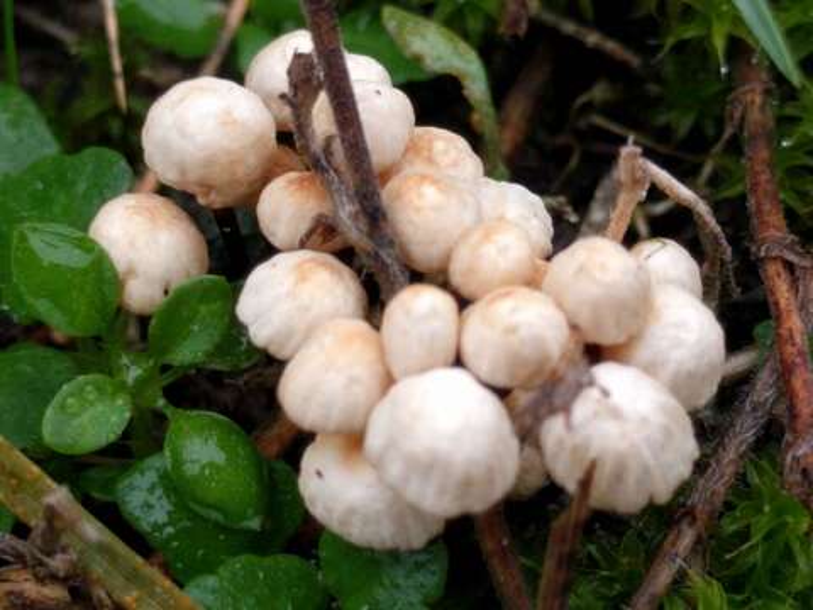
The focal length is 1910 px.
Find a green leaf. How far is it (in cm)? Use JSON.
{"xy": [453, 63], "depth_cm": 15.4}
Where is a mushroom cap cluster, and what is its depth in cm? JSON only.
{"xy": [437, 326], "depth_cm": 11.4}
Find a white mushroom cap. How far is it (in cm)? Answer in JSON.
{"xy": [622, 441], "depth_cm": 11.2}
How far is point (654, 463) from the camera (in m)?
0.113
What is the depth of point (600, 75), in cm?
16.9
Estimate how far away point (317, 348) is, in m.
0.116
